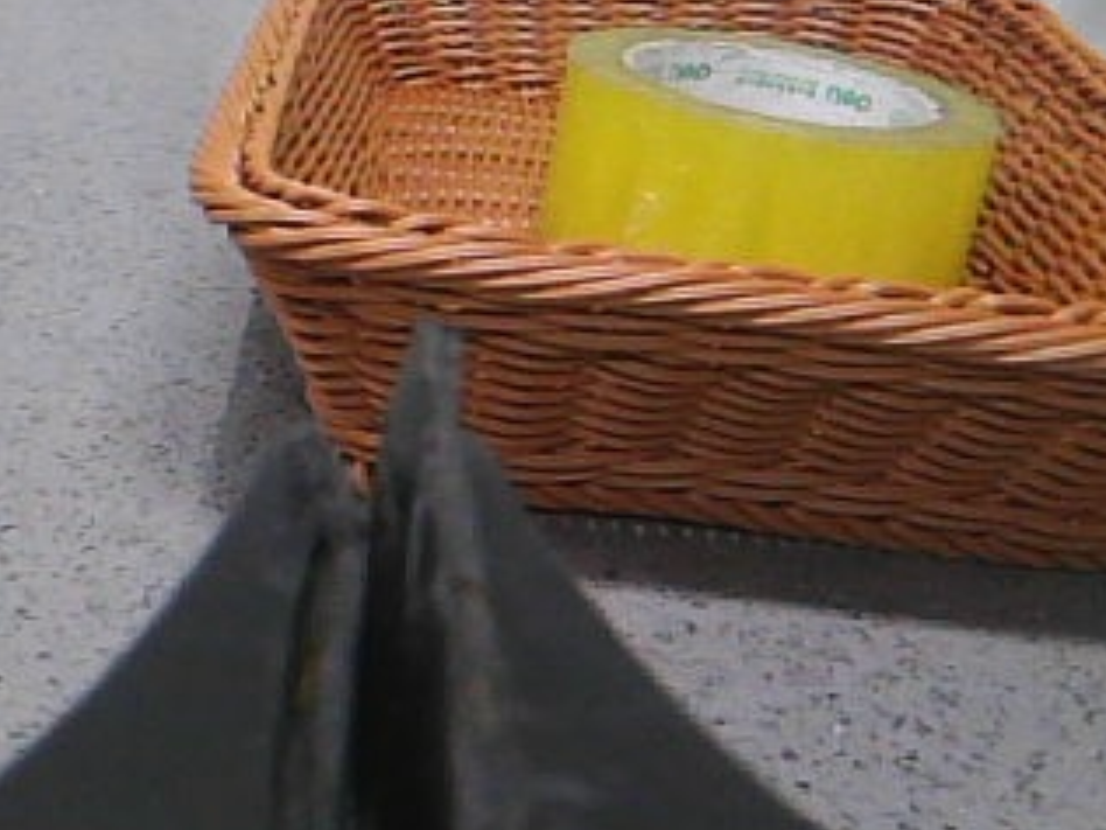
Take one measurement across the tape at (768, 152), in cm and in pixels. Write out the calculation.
Actual size ≈ 10.5 cm
Edges: (557, 126), (987, 182)
Size in pixels = sqrt((987 - 557)^2 + (182 - 126)^2) = 434 px
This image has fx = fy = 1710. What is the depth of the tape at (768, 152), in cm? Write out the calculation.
Distance from the camera = focal length * actual size / size in pixels = 1710 * 10.5 / 434 = 41.4 cm
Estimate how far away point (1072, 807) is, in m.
0.277
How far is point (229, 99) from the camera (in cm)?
36.3
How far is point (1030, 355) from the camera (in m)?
0.291
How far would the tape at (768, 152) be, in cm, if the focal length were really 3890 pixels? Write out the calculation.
Distance from the camera = focal length * actual size / size in pixels = 3890 * 10.5 / 434 = 94.1 cm
